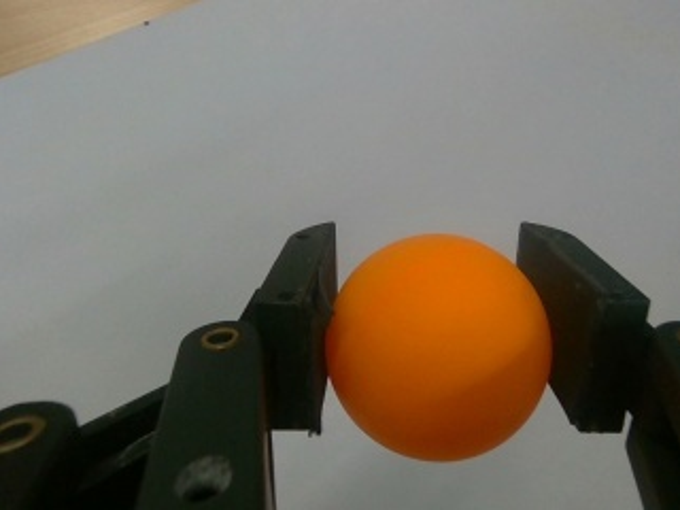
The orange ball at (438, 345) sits 7 cm from the camera.
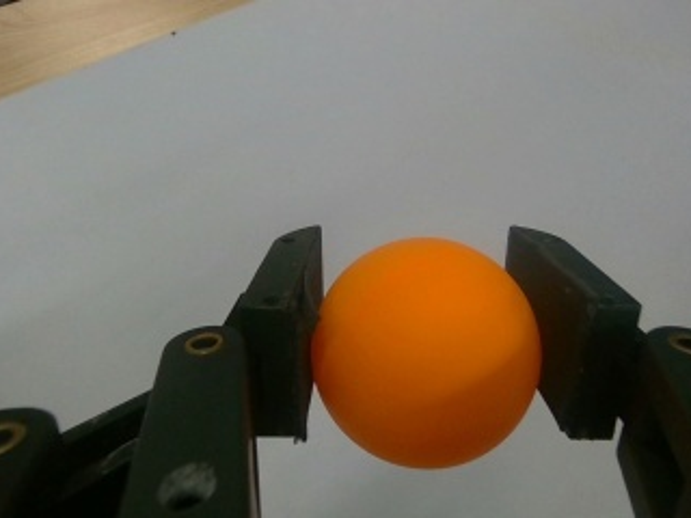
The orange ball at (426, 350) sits 8 cm from the camera.
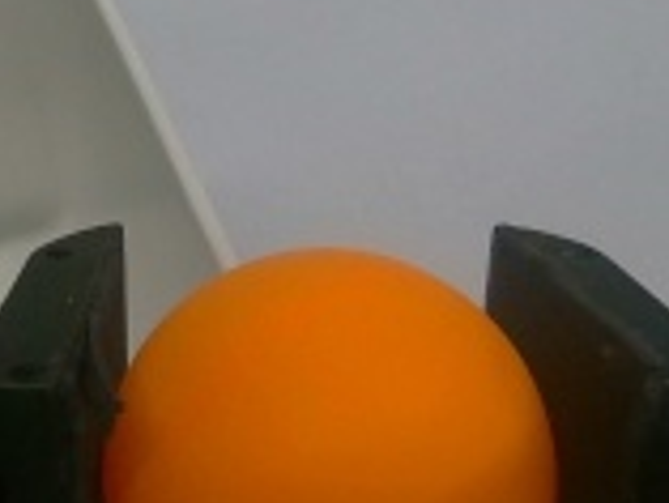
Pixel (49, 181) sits 24 cm from the camera.
